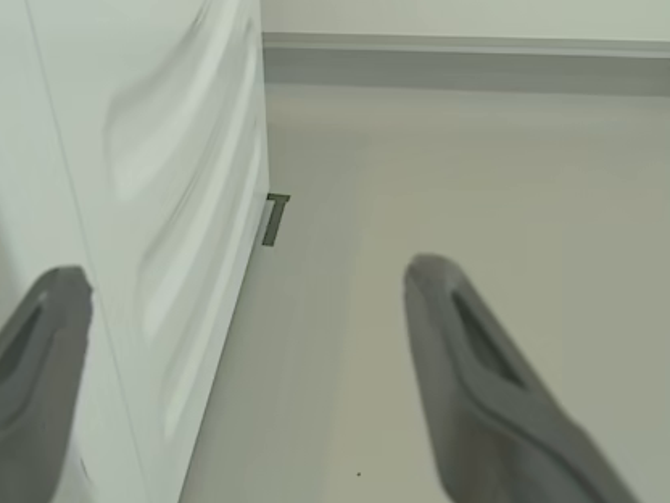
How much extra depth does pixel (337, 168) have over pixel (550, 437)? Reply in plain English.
Behind pixel (550, 437), at a greater camera distance, sits pixel (337, 168), by 75.9 cm.

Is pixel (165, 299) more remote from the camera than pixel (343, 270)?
no

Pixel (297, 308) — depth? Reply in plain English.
From the viewpoint of this photo, pixel (297, 308) is 69.5 cm away.

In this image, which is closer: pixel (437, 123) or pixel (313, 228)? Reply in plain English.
Between pixel (437, 123) and pixel (313, 228), the one closer to the camera is pixel (313, 228).

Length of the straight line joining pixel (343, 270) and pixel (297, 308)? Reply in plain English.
distance from pixel (343, 270) to pixel (297, 308) is roughly 6.3 cm

